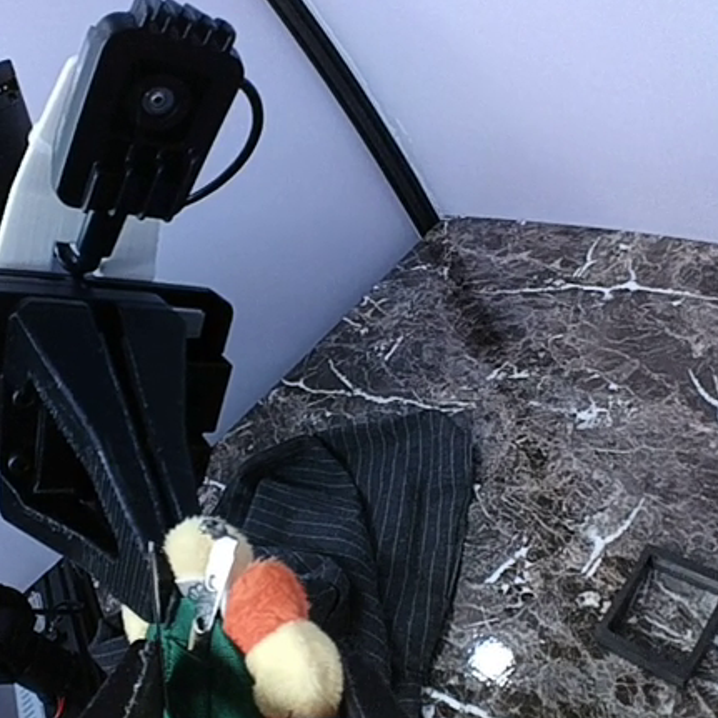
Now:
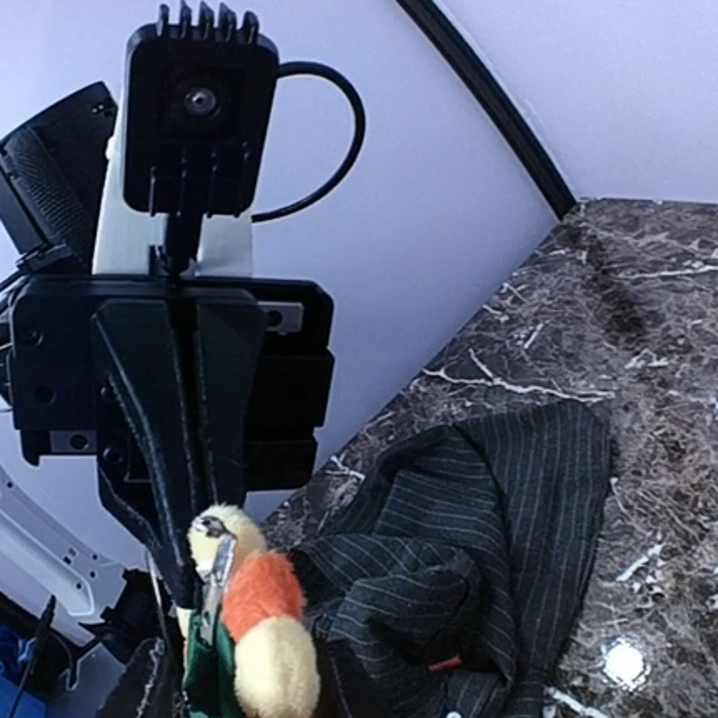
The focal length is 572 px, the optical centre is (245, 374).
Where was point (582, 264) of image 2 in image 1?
[443, 279]
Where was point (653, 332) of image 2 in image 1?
[514, 345]
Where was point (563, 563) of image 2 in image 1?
[431, 568]
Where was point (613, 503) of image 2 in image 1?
[477, 509]
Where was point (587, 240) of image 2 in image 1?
[449, 257]
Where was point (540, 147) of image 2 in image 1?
[407, 165]
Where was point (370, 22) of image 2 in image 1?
[250, 35]
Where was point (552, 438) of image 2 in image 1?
[414, 448]
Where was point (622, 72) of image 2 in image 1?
[496, 98]
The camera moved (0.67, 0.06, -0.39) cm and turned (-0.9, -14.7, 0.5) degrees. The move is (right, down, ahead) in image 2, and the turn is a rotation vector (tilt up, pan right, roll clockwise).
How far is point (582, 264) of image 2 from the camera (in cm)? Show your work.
Same point in image 1: (443, 279)
Lens distortion: too large to triangulate
Depth by eye: about 59.4 cm
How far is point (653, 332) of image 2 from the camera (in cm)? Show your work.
Same point in image 1: (514, 345)
Lens distortion: too large to triangulate
Depth by eye: about 43.8 cm
